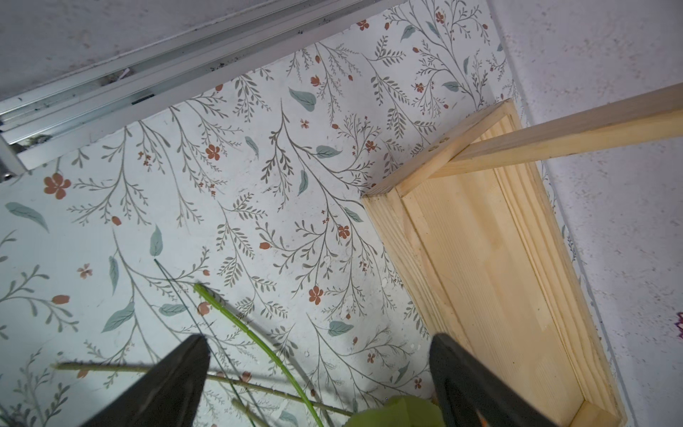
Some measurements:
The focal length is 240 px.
Operator: Distance of the wooden rack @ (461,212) from the gripper fingertips, in centimetres? Roughly is fine. Leave out the unit.
Robot: 32
Operator: How do I reposition the tool tip sideways and up or down so it's aimed at the orange bloom @ (55,183), in centimetres? Roughly is fine.
Robot: left: 22 / up: 2
Operator: remaining fingertip advance to the orange bloom @ (55,183), in centimetres? Roughly is fine. Leave out the unit.
Robot: 12
